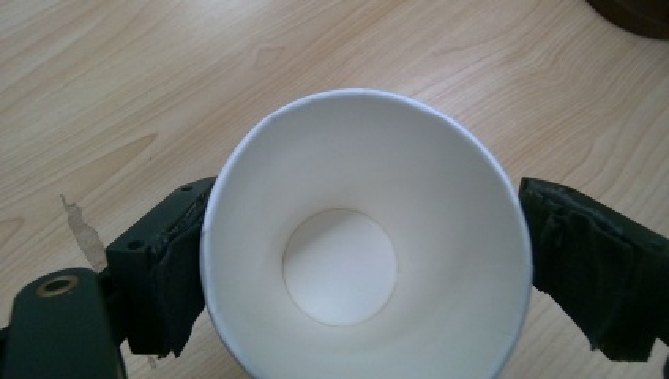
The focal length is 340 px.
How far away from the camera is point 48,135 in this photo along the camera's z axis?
17.3 cm

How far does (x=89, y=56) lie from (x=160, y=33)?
0.129 feet

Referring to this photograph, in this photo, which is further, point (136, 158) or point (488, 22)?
point (488, 22)

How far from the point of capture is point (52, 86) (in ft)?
0.593

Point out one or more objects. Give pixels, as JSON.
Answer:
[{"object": "white paper cup", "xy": [363, 237]}]

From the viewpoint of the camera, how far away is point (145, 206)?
165mm

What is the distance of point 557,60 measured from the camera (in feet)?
0.662

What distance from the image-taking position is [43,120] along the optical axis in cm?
17.5

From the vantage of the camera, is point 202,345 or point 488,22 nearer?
point 202,345

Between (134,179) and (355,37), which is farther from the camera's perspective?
(355,37)

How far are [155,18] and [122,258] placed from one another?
0.614 ft

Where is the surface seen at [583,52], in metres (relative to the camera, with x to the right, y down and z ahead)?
(0.149, -0.082, 0.204)

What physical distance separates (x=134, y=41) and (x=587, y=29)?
0.269 m

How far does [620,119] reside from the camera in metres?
0.192

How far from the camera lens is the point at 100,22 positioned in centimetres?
19.3

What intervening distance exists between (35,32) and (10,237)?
115 millimetres

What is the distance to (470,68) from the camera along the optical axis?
197 millimetres

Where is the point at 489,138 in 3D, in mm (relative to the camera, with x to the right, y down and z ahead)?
(84, -28, 185)
